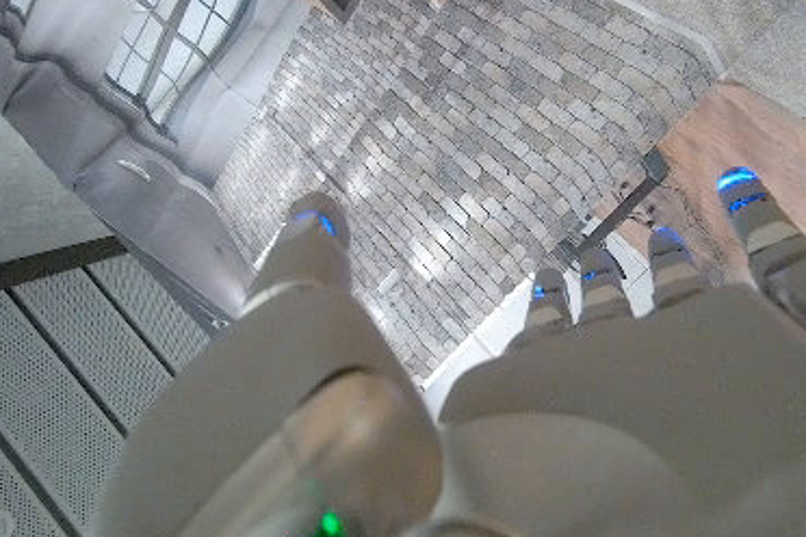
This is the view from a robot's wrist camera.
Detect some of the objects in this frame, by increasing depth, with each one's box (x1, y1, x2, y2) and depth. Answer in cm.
1. white perforated metal panel: [15, 271, 171, 429], 138.6 cm
2. white perforated metal panel: [89, 256, 208, 370], 154.6 cm

